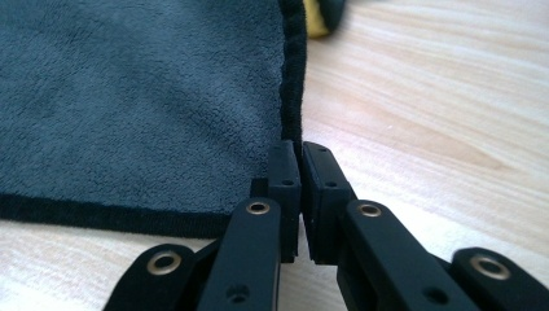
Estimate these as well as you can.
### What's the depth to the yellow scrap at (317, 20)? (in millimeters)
171 millimeters

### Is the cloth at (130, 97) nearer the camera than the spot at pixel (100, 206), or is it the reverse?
the spot at pixel (100, 206)

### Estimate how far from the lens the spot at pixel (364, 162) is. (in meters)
0.133 meters

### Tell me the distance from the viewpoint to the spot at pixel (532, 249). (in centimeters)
12.0 centimeters

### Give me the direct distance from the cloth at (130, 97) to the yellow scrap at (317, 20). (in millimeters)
117 millimeters

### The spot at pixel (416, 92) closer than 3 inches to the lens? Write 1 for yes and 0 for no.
0

